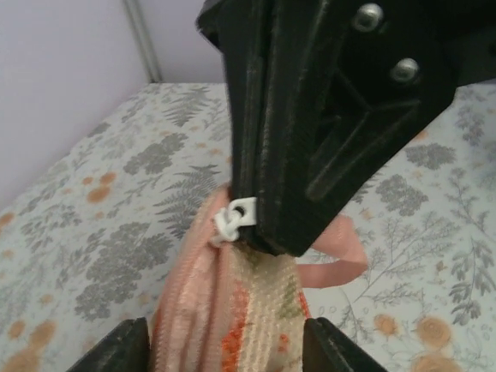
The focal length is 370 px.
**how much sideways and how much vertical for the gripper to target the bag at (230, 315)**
Shift it 0.1 centimeters right and 1.1 centimeters up.

